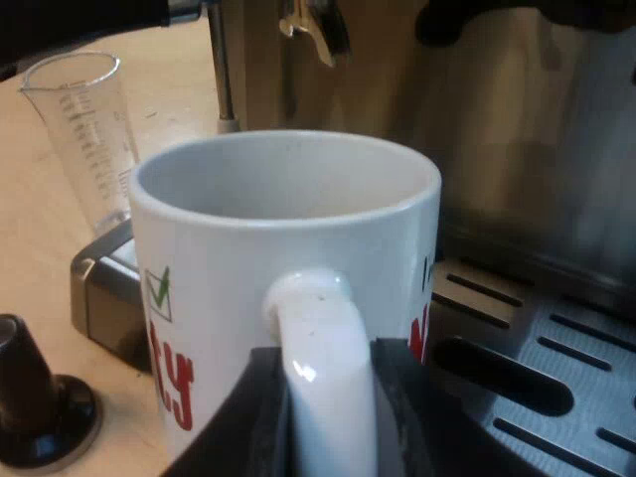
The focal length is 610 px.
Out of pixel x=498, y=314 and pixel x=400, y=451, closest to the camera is pixel x=400, y=451.
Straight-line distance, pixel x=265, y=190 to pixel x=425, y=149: 5in.
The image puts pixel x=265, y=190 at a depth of 8in.
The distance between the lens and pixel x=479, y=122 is 11in.
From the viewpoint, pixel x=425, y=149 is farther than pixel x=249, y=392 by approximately 8in.
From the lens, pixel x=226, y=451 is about 3in away.
